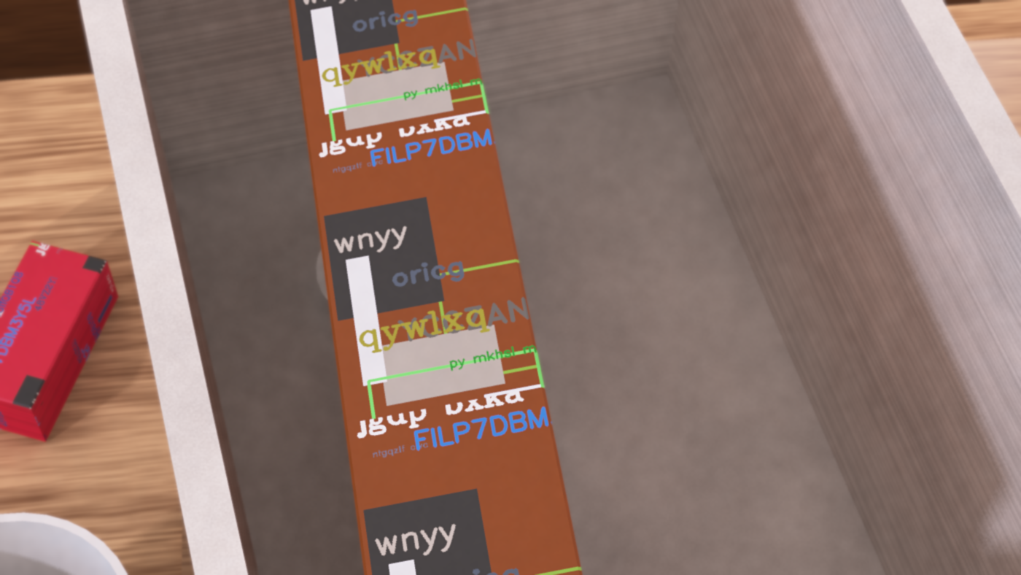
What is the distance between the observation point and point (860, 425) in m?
0.647

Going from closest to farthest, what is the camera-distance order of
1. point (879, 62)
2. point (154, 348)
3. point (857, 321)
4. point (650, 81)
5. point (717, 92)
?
point (154, 348), point (879, 62), point (857, 321), point (717, 92), point (650, 81)

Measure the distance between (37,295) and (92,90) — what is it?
13.5 centimetres

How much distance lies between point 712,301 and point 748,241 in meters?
0.031

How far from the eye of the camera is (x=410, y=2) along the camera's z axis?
50.7 cm

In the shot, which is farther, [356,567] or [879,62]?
[356,567]

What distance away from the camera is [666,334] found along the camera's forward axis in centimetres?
71.3

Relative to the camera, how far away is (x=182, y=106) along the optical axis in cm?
71.4

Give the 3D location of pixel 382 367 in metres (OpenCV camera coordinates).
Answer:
(-0.034, 0.021, 0.445)

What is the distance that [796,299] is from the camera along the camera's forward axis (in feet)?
2.251

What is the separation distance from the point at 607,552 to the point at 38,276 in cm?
25.7

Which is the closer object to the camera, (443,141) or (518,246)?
(443,141)

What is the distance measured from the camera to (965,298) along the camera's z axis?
20.90 inches

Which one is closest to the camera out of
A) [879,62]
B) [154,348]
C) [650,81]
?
[154,348]

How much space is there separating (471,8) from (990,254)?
11.20 inches

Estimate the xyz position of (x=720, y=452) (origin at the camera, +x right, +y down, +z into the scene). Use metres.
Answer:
(0.085, 0.067, 0.684)

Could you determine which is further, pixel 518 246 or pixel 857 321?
pixel 518 246

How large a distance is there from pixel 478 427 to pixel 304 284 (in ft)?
0.992

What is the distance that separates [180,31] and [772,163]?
0.800ft

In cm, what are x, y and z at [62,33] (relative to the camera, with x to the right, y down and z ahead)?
(-32.5, -18.4, 121.8)

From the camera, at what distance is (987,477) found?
0.545 metres

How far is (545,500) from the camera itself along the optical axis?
0.422 m

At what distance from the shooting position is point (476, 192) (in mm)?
470
